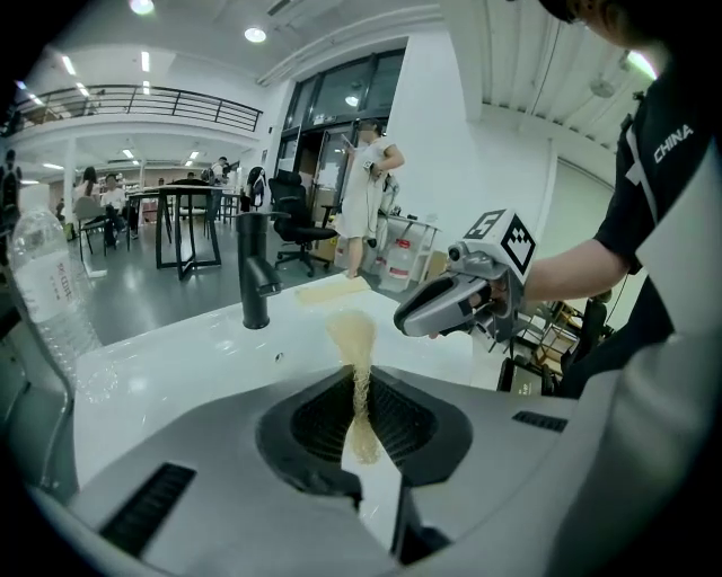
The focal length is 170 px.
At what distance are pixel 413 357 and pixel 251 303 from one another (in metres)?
0.292

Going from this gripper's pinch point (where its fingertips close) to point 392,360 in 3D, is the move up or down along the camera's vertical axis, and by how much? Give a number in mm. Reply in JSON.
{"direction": "down", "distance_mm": 78}

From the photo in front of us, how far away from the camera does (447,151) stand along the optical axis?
5.831ft

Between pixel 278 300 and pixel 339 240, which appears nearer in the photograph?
pixel 278 300

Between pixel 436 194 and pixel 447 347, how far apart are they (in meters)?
2.348

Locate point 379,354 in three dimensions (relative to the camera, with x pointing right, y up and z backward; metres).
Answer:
(0.038, -0.124, -0.288)

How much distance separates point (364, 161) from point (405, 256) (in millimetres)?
961

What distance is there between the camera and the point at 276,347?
25.3 cm

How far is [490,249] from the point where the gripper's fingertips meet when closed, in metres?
0.165

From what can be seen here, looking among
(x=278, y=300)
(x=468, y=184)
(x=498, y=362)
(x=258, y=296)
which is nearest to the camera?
(x=258, y=296)

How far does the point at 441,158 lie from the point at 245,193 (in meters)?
4.959

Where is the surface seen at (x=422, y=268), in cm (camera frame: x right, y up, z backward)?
(87.6, 21.9, -223.2)

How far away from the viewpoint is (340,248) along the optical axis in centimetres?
205.5

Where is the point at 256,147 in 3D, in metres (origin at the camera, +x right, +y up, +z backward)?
(-3.089, 4.198, -3.846)

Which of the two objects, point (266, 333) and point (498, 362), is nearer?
point (266, 333)

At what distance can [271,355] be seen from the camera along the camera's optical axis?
24.0 centimetres

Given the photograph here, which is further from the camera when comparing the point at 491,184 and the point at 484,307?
the point at 491,184

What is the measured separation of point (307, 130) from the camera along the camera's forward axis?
10.134 feet

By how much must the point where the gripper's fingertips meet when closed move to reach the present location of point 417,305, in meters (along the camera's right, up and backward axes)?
(0.065, 0.027, -0.092)

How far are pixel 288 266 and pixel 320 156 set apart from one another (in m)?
2.986

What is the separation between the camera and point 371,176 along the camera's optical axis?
1322mm

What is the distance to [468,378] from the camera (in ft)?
0.849

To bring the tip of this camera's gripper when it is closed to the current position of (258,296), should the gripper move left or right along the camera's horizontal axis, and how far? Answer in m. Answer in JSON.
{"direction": "left", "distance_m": 0.160}

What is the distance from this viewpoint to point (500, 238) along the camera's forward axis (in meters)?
0.136

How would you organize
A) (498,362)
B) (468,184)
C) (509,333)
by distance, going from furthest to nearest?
(468,184), (498,362), (509,333)

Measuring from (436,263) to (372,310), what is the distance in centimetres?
212.5

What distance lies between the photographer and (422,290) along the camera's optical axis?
0.677ft
